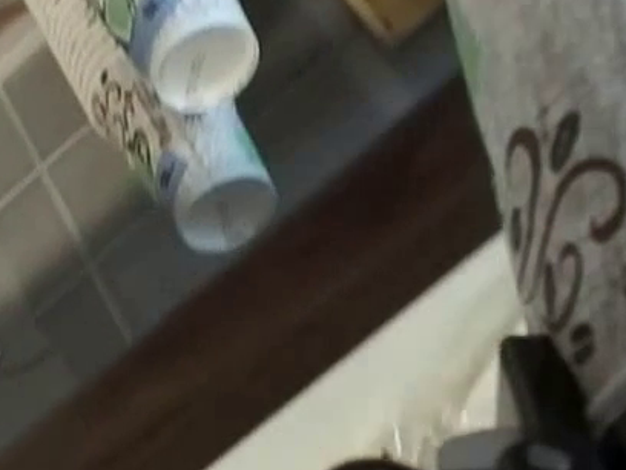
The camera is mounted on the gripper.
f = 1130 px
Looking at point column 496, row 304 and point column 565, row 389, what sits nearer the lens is point column 565, row 389.
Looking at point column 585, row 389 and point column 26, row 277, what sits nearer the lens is point column 585, row 389.
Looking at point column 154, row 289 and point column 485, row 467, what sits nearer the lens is point column 485, row 467.
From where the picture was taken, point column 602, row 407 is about 140 mm away.
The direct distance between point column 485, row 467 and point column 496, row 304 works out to 219 mm.
